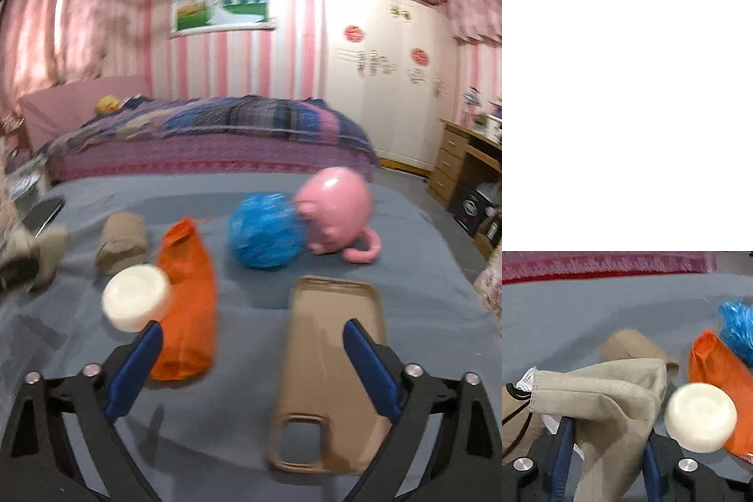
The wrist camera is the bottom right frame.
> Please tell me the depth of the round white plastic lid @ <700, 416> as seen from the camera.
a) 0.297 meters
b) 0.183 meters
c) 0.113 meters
b
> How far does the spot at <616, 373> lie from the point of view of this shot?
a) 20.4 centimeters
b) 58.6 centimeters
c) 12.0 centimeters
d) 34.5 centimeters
c
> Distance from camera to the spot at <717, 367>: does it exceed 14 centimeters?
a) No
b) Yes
b
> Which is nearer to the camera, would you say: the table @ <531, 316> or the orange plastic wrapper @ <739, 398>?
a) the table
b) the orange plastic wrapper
b
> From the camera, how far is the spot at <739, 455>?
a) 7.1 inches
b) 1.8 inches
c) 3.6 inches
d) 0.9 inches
a
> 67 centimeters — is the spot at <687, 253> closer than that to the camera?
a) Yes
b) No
b
